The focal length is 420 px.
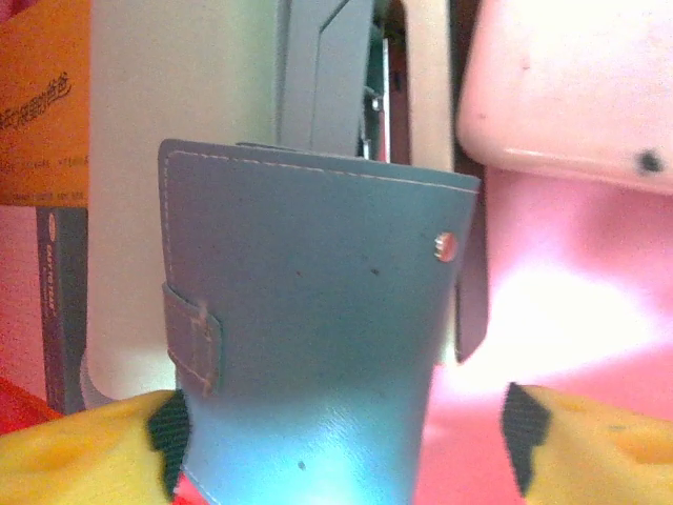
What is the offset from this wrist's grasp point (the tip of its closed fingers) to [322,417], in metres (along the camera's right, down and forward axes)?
(-0.005, 0.004, 0.006)

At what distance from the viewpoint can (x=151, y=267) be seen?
0.147 metres

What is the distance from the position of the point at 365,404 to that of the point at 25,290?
19.9 centimetres

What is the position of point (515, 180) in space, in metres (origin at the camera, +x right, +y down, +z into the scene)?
(0.068, -0.029, 0.158)

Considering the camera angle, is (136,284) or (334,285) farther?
(136,284)

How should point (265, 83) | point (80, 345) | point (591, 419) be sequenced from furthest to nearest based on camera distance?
point (80, 345) → point (265, 83) → point (591, 419)

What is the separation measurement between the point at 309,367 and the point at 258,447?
1.15 inches

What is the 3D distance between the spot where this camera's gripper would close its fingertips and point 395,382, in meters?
0.014

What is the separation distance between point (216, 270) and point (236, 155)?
30 millimetres

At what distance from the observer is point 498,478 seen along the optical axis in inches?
6.42

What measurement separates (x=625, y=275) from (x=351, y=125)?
0.352ft

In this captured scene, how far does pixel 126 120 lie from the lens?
0.150 m

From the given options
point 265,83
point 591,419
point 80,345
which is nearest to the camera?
point 591,419

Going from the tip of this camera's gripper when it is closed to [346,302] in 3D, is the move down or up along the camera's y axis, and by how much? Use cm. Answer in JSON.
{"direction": "up", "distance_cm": 2.4}

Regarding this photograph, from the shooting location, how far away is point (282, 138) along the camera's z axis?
13.4 centimetres

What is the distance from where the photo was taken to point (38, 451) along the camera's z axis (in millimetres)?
68

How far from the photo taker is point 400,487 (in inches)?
4.11

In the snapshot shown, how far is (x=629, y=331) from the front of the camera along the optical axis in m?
0.142

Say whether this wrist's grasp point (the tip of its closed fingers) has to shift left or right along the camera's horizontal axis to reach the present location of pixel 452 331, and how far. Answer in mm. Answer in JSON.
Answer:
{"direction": "right", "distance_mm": 31}

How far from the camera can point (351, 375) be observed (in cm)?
9.7

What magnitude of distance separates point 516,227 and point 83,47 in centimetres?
20.0

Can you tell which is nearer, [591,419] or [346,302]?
[591,419]

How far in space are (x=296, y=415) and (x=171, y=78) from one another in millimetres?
116

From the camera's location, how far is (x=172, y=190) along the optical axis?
0.370 feet

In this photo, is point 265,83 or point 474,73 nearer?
point 474,73

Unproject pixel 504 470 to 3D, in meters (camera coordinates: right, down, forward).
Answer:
(0.066, 0.084, 0.162)

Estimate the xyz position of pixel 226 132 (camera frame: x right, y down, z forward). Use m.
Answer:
(-0.035, -0.040, 0.132)
